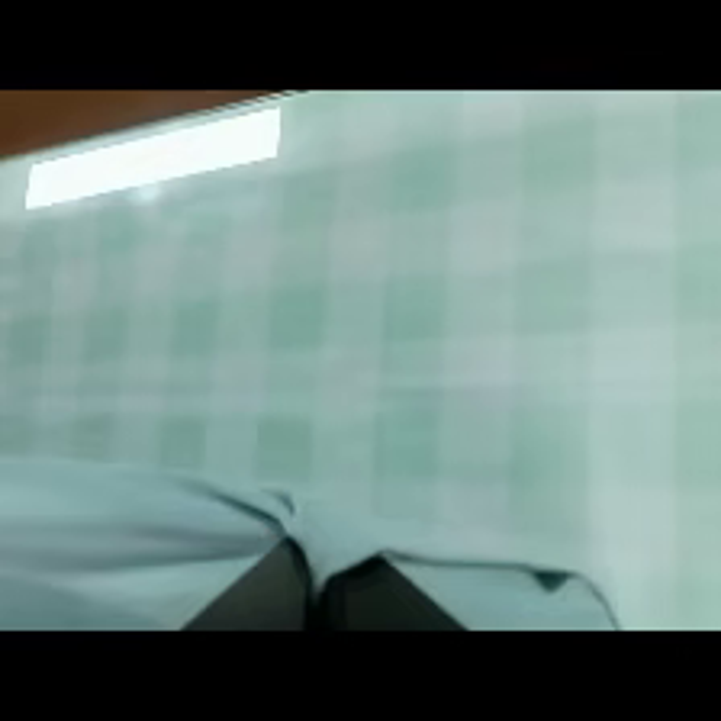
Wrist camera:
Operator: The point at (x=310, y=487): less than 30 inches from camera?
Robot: yes
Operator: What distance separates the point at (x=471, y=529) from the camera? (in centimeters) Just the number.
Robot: 39.1
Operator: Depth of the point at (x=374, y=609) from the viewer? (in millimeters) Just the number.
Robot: 139
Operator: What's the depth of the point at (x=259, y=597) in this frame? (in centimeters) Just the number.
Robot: 14.4
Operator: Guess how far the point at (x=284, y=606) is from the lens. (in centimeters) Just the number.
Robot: 14.1
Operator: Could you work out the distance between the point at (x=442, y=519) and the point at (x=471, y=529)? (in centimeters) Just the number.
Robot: 1.6
